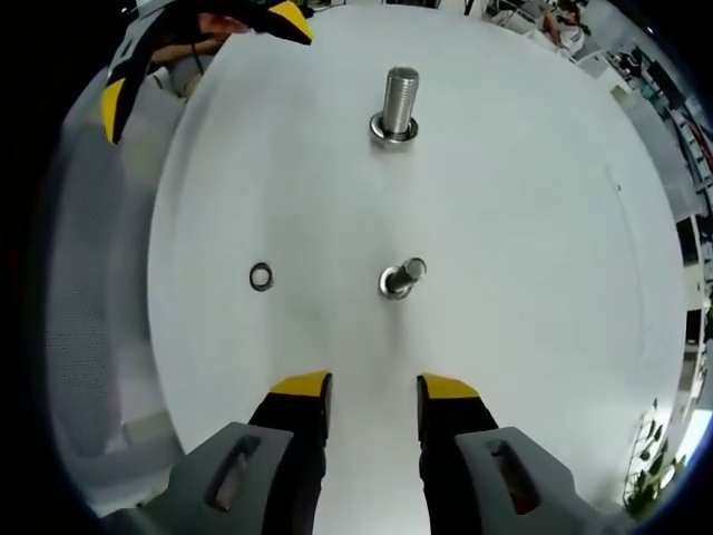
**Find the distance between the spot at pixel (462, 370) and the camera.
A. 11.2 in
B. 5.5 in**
B

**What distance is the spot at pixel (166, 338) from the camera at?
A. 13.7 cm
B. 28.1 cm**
A

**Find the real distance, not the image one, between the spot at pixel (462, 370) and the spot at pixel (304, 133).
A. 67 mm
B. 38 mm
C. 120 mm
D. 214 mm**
D

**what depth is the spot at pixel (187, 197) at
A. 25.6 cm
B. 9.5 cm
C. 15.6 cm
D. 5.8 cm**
C

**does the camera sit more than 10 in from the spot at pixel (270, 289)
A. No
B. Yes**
A

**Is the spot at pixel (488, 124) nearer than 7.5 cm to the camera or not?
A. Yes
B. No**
B

